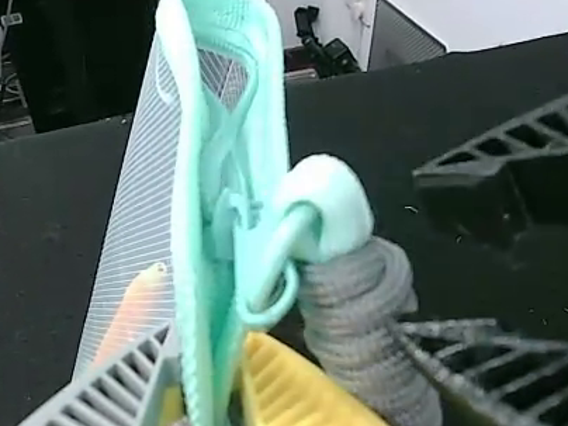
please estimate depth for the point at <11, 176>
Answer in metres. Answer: 0.405m.
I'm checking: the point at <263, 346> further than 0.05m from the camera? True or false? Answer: True.
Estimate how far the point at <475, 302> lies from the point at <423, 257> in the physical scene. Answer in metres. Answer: 0.038m.
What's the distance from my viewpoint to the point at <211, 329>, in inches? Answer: 4.3in.
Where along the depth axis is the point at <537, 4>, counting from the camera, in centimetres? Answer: 113.7cm.
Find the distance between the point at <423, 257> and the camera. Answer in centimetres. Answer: 36.3cm.
